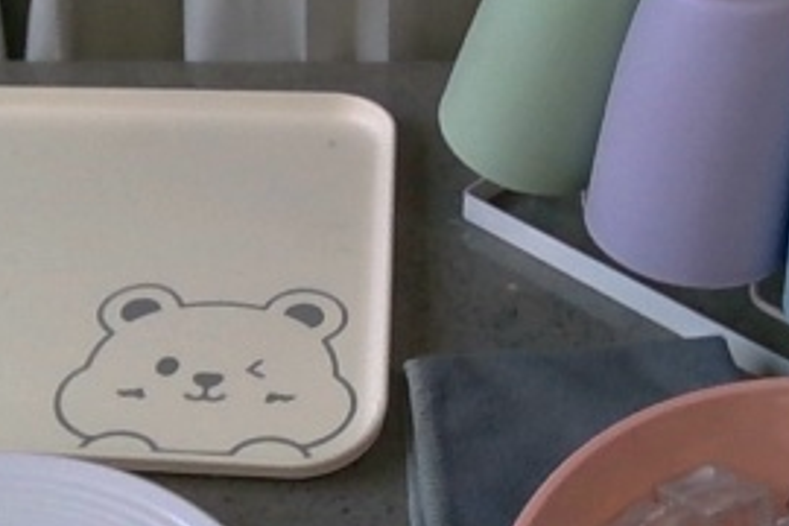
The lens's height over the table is 0.31 m.
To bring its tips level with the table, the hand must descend 0.23 m.
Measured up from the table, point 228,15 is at 0.03 m.
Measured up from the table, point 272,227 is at 0.00 m.
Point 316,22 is 0.03 m above the table.
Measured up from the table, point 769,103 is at 0.13 m.
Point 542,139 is 0.08 m above the table.
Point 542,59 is 0.11 m above the table.
